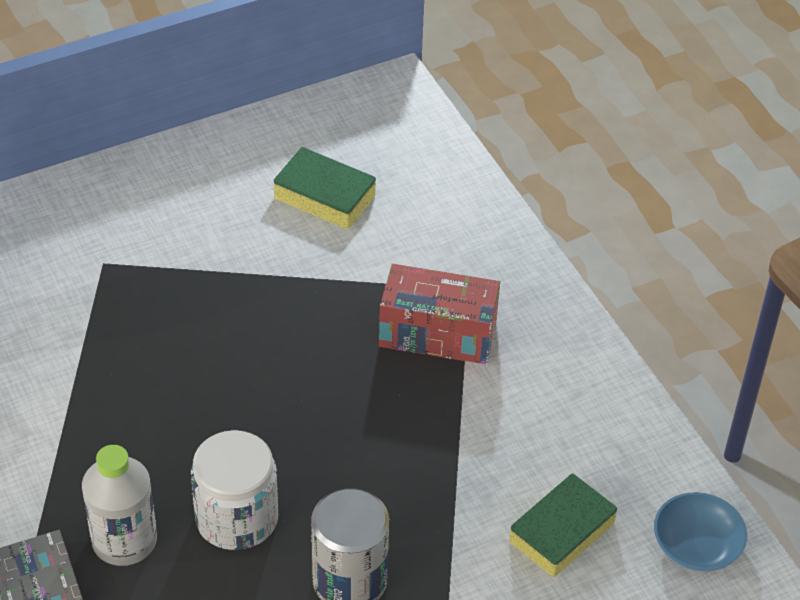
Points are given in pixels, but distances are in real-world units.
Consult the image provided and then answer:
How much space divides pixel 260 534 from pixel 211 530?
0.162 feet

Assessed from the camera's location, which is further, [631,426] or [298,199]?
[298,199]

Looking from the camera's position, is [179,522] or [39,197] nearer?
[179,522]

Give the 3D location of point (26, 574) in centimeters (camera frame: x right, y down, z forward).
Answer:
(-36.4, 26.8, 181.9)

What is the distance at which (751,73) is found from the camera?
11.825 feet

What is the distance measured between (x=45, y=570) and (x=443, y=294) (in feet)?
1.69

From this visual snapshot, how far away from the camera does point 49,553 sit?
6.022ft

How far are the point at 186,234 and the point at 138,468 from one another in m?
0.43

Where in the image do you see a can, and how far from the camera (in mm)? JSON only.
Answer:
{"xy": [350, 546], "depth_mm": 1749}

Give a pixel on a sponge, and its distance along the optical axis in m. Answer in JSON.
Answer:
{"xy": [562, 524], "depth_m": 1.871}

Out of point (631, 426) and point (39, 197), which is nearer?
point (631, 426)

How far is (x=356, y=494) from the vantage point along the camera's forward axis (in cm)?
178.9

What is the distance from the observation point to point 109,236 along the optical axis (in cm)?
215.4

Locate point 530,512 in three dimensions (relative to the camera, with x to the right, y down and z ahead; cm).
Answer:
(13.1, 21.4, 187.9)

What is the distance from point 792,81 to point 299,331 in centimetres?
181.3

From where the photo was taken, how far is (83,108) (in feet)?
7.18

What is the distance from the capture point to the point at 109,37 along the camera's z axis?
214.3 cm

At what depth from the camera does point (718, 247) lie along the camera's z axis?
129.82 inches

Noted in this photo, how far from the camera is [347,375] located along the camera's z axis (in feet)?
6.65
